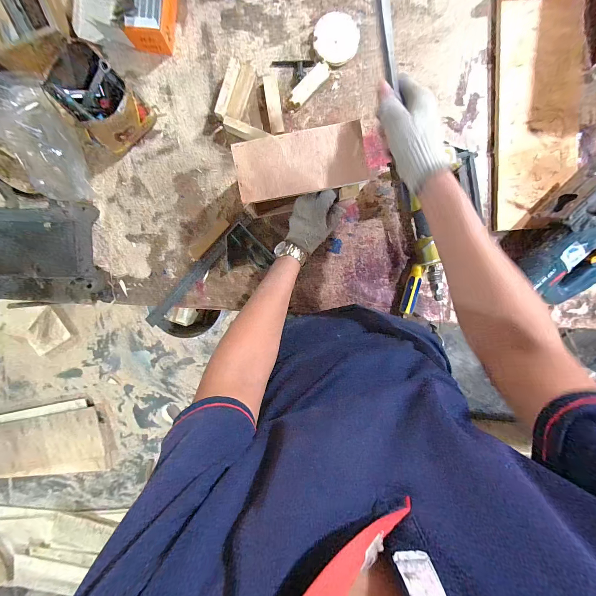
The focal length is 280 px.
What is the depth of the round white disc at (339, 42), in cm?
49.0
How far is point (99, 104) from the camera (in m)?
0.431
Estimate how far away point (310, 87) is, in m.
0.495
